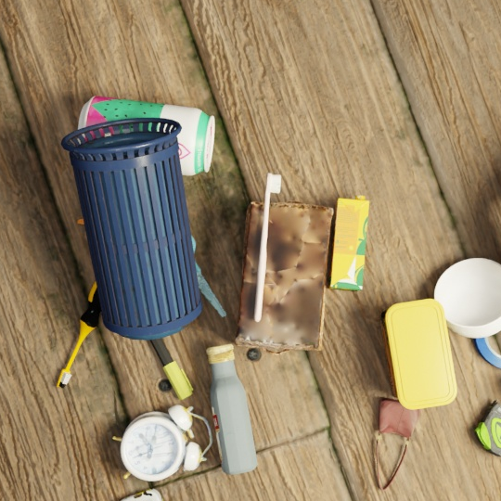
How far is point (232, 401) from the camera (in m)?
1.078
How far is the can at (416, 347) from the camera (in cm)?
108.9
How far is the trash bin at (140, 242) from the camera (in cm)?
104.1
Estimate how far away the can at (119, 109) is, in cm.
110.9
